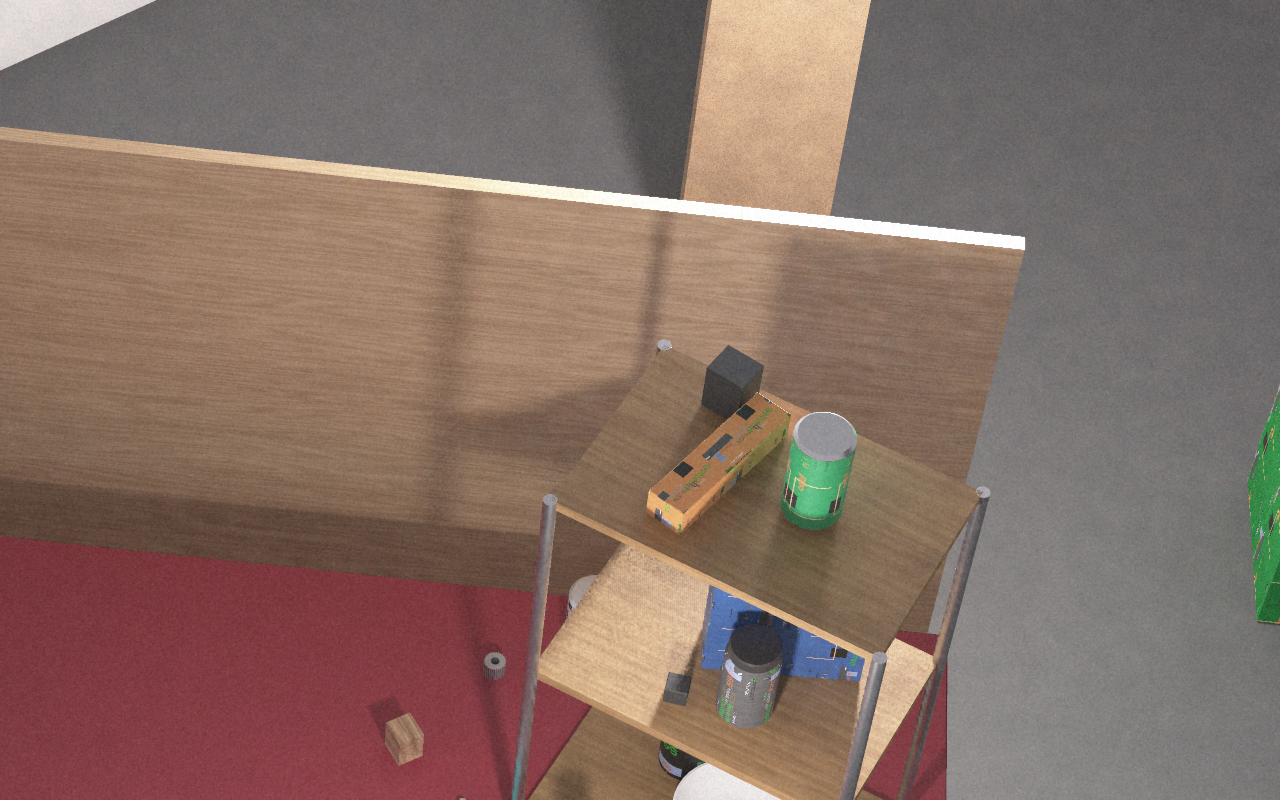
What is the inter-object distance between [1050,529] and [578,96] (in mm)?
1186

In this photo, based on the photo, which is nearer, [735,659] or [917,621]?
[735,659]

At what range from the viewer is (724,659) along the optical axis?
3.798m

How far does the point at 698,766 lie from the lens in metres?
4.139

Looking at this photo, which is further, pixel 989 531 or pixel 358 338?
pixel 989 531

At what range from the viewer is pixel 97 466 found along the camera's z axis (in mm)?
4512

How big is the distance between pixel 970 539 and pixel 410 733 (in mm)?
771

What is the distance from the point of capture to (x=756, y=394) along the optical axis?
372.6 cm

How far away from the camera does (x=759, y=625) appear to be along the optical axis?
149.66 inches

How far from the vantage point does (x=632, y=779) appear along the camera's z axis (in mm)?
4162

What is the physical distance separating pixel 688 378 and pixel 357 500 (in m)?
0.873

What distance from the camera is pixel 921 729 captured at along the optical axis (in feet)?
13.233

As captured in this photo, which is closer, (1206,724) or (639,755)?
(639,755)

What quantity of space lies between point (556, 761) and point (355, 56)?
7.323ft

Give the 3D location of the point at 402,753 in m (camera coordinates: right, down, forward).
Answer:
(-0.282, 0.419, 4.145)

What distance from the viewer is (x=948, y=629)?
3.887 metres

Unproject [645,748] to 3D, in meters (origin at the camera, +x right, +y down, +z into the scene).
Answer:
(0.007, 0.418, 4.193)
